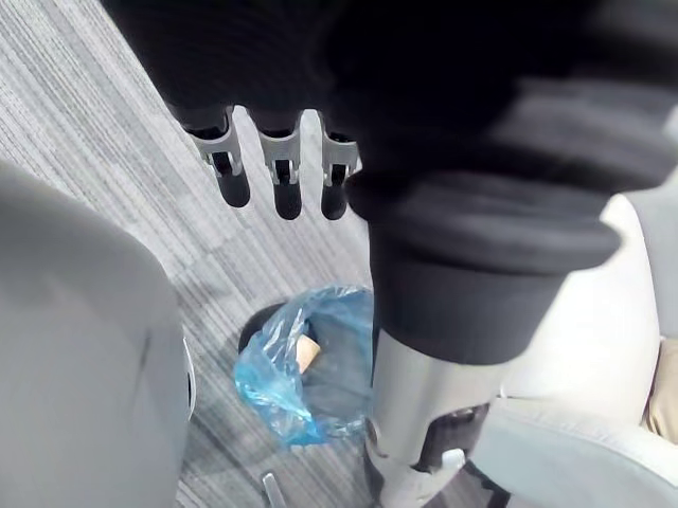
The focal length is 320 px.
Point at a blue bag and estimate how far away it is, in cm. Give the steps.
Location: (298, 401)
Endpoints: (303, 294), (303, 445)
Size in pixels = 445 − 294 = 151 px
Actual size ≈ 18.4 cm
Depth = focal length × actual size ÷ size in pixels = 320 × 18.4 ÷ 151 = 39.0 cm
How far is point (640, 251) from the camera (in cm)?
76.3
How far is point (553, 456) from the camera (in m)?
0.528
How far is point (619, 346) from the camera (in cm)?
58.3
